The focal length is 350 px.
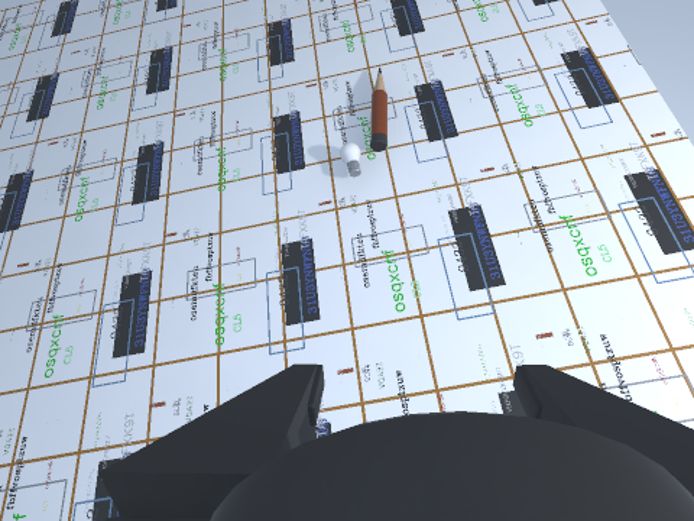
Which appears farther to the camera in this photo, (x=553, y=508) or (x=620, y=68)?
(x=620, y=68)

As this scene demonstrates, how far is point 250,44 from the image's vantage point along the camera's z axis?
45.8cm

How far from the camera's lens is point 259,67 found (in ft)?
1.44

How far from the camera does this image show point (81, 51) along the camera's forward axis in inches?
20.39

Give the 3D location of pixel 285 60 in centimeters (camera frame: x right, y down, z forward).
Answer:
(-7.1, -24.3, 43.5)

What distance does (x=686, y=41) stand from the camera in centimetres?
125.8

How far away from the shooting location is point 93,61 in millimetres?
504

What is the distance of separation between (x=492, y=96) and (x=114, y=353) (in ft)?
1.45

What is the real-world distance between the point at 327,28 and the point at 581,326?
440 millimetres

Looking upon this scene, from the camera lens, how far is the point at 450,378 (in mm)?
265

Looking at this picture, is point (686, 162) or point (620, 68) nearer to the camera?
point (686, 162)

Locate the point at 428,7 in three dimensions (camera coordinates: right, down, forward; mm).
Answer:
(104, -309, 422)

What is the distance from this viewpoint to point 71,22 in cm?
55.0

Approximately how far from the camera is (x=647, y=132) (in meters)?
0.30

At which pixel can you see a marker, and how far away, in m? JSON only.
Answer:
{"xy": [379, 116], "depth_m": 0.353}

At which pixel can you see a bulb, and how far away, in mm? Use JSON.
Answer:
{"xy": [352, 158], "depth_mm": 340}

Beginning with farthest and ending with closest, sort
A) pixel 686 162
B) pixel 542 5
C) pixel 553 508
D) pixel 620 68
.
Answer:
pixel 542 5 > pixel 620 68 > pixel 686 162 > pixel 553 508

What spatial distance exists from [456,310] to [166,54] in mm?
490

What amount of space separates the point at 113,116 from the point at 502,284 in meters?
0.49
